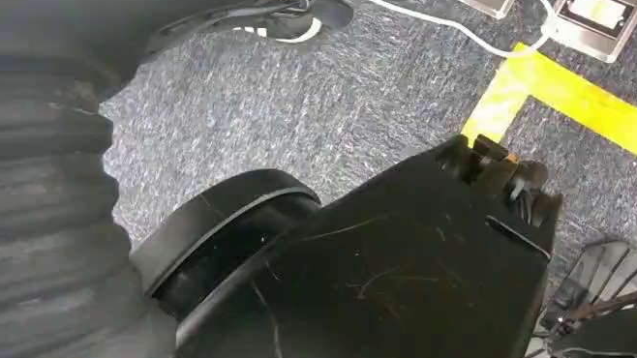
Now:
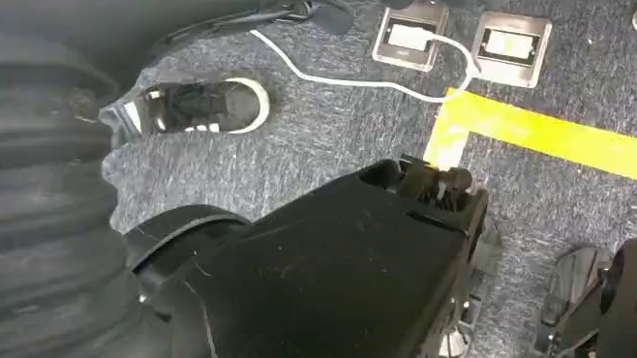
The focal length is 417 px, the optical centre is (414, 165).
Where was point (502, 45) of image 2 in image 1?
[589, 8]
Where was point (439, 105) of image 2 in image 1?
[502, 59]
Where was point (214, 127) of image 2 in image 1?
[262, 31]
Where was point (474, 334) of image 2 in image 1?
hidden
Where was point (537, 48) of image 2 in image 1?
[628, 20]
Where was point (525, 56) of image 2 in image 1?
[611, 26]
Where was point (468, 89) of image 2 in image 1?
[539, 49]
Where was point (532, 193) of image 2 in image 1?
[578, 175]
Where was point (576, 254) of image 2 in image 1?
[607, 246]
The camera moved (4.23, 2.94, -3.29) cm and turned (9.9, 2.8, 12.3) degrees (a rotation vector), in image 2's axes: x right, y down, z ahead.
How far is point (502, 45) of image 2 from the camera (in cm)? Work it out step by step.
In image 1: (589, 8)
Lens distortion: small
Corrected for the turn = (589, 8) rotated by (-9.9, -2.8, -12.3) degrees = (530, 59)
Disparity in x = 530 − 502 = 28 px
Pixels from centre = 530 − 414 = 116 px
Depth = (focal length × move right − pixels from centre × move ahead) ÷ disparity = (417 × 4.23 − 116 × (-3.29)) ÷ 28 = (1763.91 − (-381.64)) ÷ 28 = 2145.55 ÷ 28 = 76.6 cm
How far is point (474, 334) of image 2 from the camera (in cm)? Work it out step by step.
In image 1: hidden, so can't triangulate
Depth ≈ 73.6 cm
